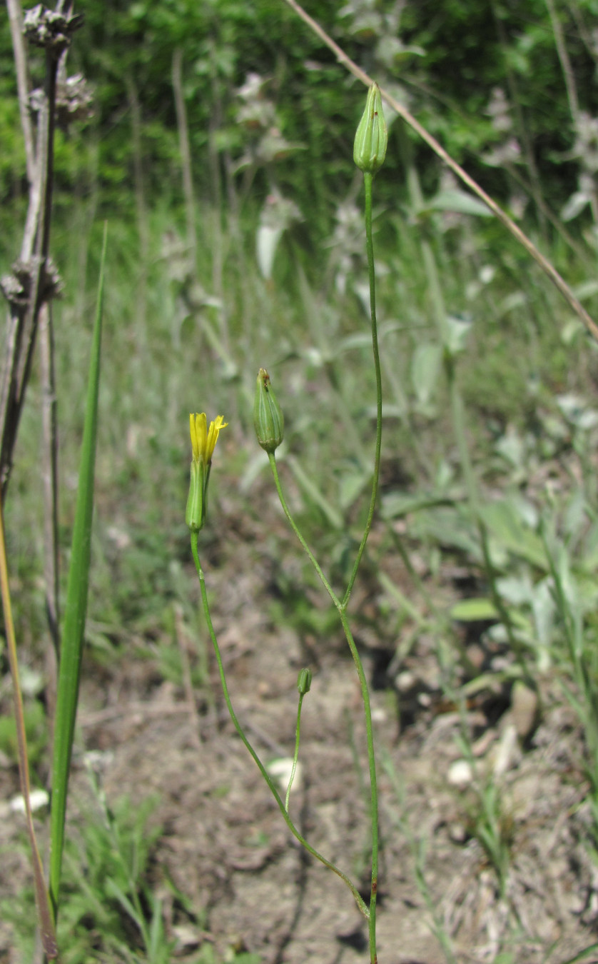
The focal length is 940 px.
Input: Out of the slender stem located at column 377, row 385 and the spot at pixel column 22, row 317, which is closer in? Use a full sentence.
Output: The slender stem located at column 377, row 385 and the spot at pixel column 22, row 317 differ in depth, and the closer of them is the slender stem located at column 377, row 385.
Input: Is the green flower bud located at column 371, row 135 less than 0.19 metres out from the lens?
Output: yep
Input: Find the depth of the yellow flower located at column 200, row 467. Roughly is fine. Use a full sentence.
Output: The distance from the camera to the yellow flower located at column 200, row 467 is 0.11 metres.
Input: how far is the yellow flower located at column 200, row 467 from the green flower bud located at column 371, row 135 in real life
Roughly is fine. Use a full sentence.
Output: The Euclidean distance from the green flower bud located at column 371, row 135 to the yellow flower located at column 200, row 467 measures 0.04 metres.
